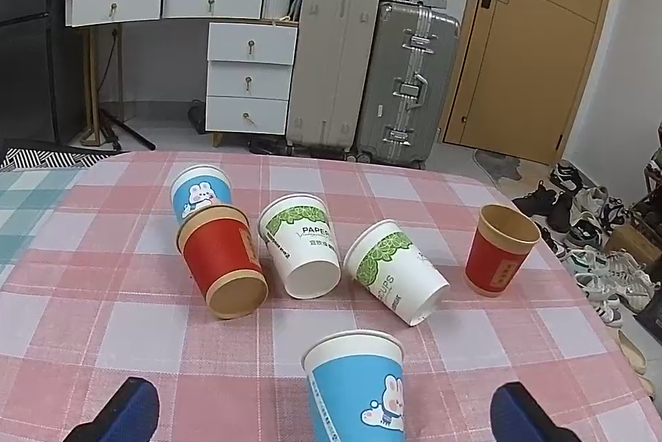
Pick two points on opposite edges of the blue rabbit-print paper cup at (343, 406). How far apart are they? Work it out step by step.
Actual size: about 6.3 cm
Endpoints: (310, 412), (404, 396)
Size in the image = sqrt((404 - 310)^2 + (412 - 396)^2) = 95 px
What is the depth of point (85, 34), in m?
1.44
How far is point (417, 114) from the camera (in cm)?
164.6
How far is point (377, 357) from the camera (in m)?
0.26
